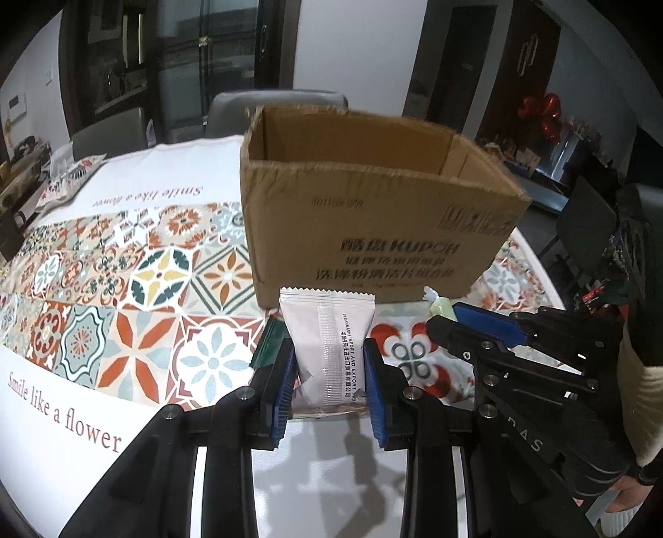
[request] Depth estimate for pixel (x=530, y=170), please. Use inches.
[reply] About 67.8 in.
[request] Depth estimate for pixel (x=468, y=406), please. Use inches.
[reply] About 7.8 in.
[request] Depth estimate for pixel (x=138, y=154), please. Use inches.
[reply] About 18.5 in.
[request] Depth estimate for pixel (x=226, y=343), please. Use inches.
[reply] About 8.5 in.
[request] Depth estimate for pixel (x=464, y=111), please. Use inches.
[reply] About 77.8 in.
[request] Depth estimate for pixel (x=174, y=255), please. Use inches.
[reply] About 10.8 in.
